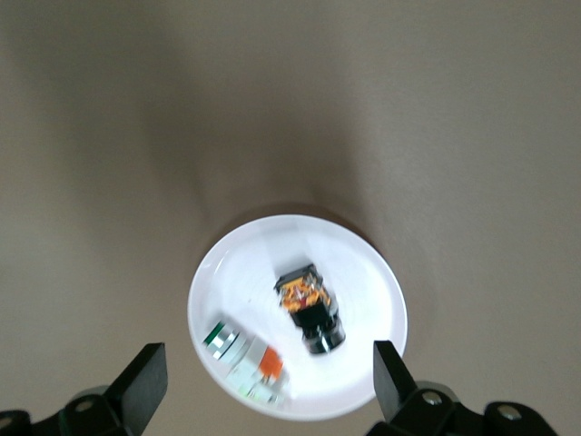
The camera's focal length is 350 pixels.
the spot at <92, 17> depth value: 28.8 centimeters
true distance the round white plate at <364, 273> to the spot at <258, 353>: 11.5 centimeters
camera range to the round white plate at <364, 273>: 28.8 centimeters
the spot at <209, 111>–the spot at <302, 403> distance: 26.8 centimeters
